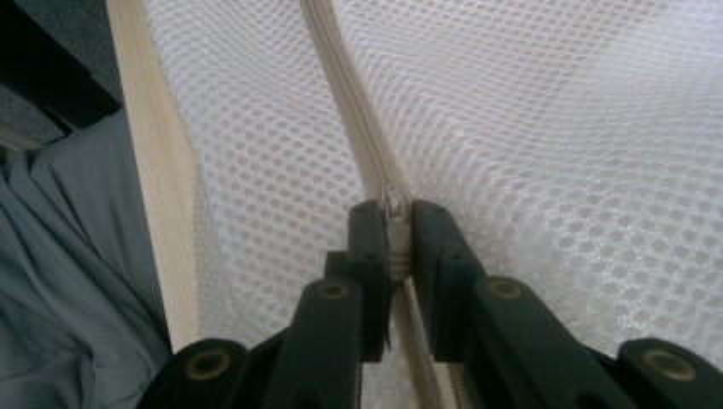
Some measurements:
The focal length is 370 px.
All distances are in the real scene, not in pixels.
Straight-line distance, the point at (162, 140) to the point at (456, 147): 0.127 metres.
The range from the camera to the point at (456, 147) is 0.099 metres.
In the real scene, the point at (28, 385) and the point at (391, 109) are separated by 0.226 metres, point to point.
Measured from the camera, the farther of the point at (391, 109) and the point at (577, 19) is the point at (577, 19).
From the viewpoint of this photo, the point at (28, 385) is 0.186 metres away.
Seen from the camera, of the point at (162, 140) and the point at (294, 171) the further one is the point at (162, 140).
